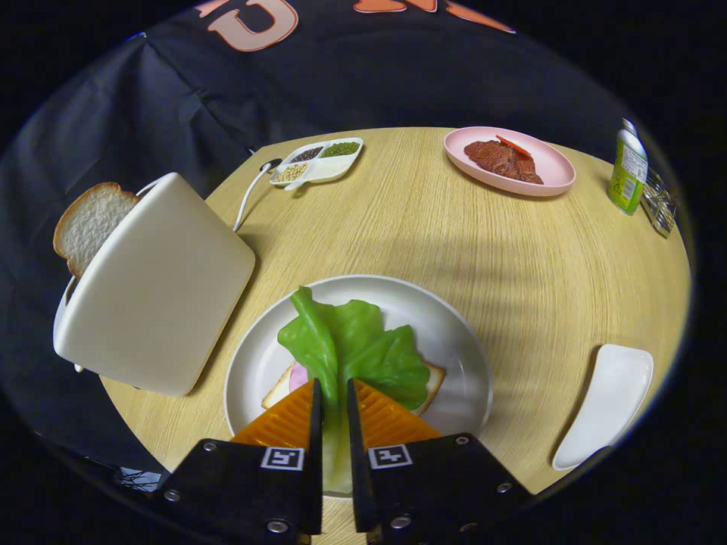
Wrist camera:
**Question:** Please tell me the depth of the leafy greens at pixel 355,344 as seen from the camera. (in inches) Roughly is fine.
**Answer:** 6 inches

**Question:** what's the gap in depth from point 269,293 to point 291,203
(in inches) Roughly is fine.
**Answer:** 4 inches

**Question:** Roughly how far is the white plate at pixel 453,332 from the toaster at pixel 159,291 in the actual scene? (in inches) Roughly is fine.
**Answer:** 9 inches

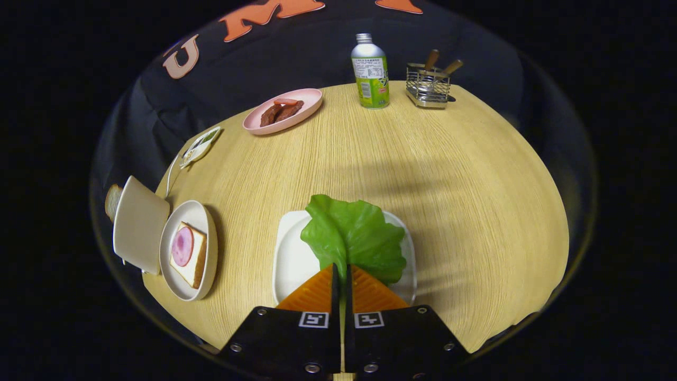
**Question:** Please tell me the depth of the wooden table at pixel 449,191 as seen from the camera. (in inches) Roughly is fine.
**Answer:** 7 inches

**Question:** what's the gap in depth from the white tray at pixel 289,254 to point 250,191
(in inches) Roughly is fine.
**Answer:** 3 inches

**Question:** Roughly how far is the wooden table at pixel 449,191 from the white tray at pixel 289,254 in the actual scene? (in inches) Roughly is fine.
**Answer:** 8 inches

